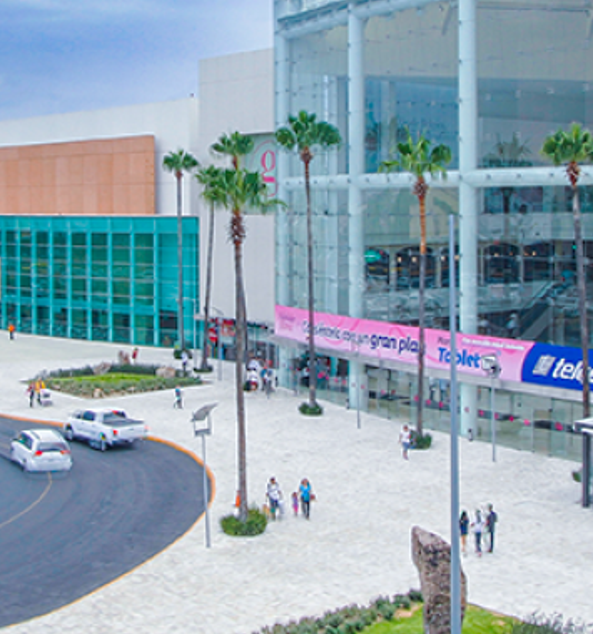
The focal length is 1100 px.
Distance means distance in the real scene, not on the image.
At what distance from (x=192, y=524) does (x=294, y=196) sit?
2893cm

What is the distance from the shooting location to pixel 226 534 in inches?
1285

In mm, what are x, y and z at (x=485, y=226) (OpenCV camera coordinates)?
(7938, -3815, 47245)

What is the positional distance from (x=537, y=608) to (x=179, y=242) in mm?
48824

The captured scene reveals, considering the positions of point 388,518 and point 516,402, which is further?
point 516,402

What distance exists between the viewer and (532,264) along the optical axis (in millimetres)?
45467

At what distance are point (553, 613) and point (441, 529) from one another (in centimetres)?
742

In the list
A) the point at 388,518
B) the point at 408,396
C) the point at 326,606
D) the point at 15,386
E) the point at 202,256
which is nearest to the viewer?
the point at 326,606

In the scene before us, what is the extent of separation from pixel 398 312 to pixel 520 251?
8.85 meters

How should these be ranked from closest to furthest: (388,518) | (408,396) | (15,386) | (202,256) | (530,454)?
1. (388,518)
2. (530,454)
3. (408,396)
4. (15,386)
5. (202,256)

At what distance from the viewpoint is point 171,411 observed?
179 ft

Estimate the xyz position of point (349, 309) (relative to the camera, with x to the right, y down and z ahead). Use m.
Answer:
(2.64, -0.36, 55.03)

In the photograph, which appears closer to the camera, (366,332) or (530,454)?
(530,454)

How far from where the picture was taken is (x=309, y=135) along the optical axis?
50711 mm

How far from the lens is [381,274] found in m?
54.1

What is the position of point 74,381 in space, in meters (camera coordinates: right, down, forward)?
(-12.66, 3.66, 62.13)

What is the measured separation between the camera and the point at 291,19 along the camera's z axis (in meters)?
59.1

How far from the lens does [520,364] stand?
43984 millimetres

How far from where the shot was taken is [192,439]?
4738 cm

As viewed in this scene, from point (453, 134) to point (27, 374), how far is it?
32.0 meters

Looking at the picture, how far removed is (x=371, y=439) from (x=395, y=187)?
12260mm

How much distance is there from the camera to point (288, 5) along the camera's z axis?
5941 centimetres

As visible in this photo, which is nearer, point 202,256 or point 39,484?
point 39,484
